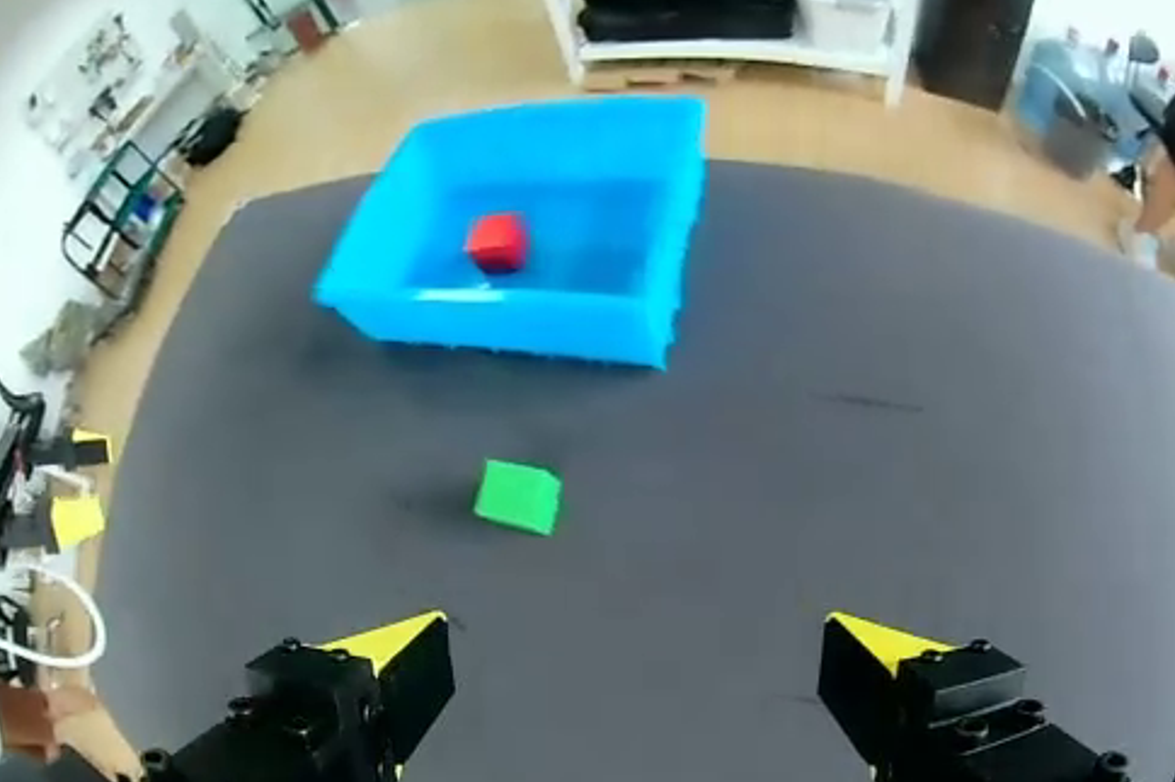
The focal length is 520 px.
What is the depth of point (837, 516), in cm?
25.0
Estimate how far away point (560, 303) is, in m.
0.23
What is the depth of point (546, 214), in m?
0.34
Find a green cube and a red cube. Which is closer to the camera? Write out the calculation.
Green cube: at (519, 495), depth ≈ 24.9 cm
Red cube: at (495, 240), depth ≈ 30.2 cm
Comparison: 24.9 < 30.2
Closer: green cube
